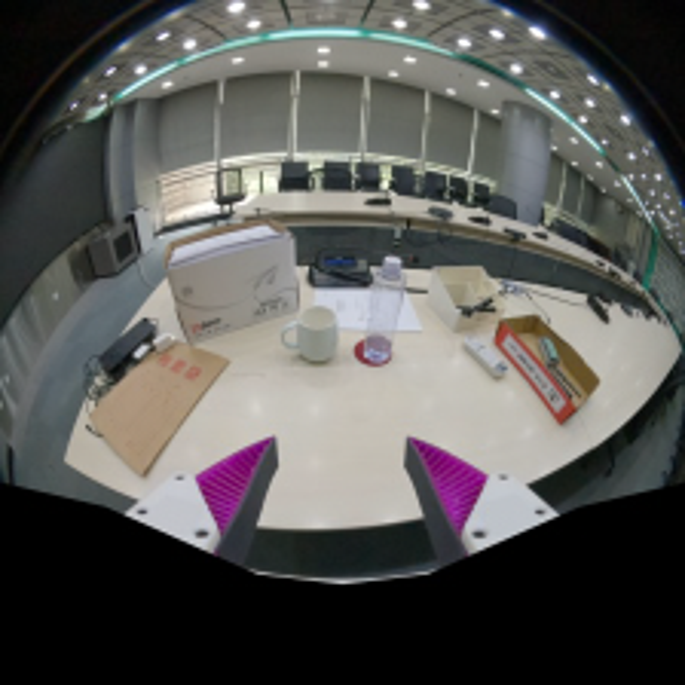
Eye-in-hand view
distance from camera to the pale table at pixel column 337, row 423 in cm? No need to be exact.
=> ~48 cm
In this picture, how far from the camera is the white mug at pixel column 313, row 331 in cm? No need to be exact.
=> ~53 cm
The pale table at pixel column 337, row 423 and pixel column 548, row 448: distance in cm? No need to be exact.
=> ~47 cm
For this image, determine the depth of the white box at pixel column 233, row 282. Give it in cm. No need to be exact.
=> ~58 cm
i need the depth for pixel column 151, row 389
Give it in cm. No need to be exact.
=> ~48 cm
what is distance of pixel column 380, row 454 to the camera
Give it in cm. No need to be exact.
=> ~43 cm
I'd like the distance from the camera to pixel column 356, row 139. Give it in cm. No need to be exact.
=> ~407 cm
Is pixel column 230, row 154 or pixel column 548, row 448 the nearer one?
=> pixel column 548, row 448
